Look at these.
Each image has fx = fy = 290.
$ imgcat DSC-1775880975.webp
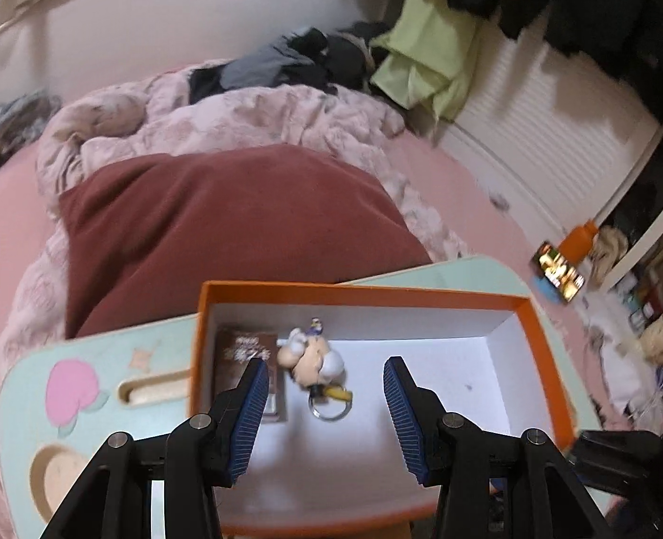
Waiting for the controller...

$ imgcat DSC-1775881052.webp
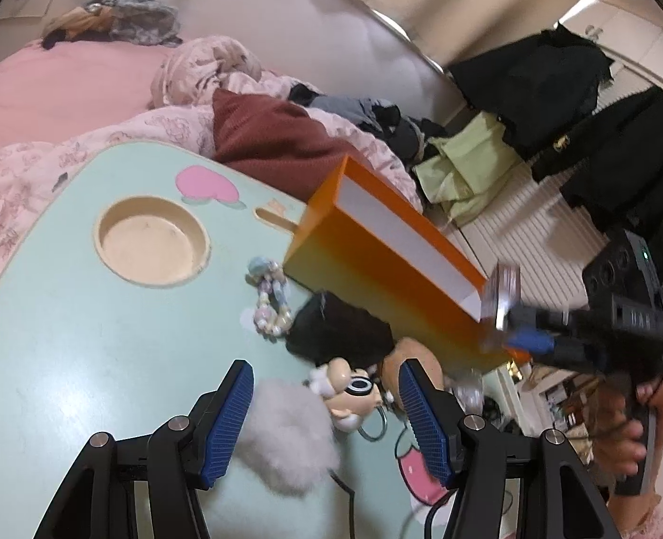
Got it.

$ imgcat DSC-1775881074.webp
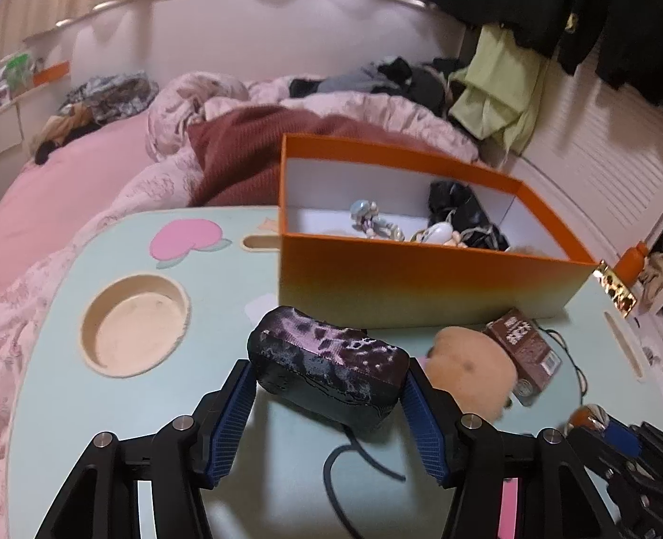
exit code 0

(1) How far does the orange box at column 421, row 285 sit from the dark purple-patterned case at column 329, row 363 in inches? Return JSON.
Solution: {"answer_in": 2.5}
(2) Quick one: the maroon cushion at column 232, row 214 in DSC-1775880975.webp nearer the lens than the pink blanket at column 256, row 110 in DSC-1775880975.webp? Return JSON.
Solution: {"answer": true}
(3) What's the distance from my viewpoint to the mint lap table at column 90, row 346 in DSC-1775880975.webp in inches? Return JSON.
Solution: {"answer_in": 6.4}
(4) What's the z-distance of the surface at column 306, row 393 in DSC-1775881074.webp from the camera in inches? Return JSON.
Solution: {"answer_in": 4.1}
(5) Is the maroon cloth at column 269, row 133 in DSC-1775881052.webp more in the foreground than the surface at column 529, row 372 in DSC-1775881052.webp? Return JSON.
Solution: {"answer": true}
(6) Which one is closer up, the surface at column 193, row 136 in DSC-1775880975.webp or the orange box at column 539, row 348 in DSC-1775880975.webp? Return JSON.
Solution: {"answer": "orange box at column 539, row 348 in DSC-1775880975.webp"}
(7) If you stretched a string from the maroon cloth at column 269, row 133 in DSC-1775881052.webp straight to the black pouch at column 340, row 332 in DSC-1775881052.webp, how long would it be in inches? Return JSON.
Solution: {"answer_in": 8.6}
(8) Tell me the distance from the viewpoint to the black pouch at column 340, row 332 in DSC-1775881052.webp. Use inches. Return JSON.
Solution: {"answer_in": 6.2}
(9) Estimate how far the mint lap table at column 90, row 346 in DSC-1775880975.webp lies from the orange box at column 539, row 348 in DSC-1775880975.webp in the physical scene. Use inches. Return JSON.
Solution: {"answer_in": 13.8}
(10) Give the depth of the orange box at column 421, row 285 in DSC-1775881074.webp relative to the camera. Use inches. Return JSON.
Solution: {"answer_in": 5.4}
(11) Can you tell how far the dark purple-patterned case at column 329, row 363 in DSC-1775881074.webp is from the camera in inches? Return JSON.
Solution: {"answer_in": 3.8}
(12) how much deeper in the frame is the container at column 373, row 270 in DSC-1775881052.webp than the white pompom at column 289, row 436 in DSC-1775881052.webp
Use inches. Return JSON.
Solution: {"answer_in": 3.4}
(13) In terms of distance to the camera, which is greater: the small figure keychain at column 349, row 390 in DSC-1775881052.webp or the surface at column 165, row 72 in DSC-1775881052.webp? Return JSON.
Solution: {"answer": "surface at column 165, row 72 in DSC-1775881052.webp"}
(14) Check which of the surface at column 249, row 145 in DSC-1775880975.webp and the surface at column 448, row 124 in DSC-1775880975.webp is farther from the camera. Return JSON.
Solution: {"answer": "surface at column 448, row 124 in DSC-1775880975.webp"}
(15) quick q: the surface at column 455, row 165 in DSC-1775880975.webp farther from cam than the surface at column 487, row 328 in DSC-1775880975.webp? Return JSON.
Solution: {"answer": true}
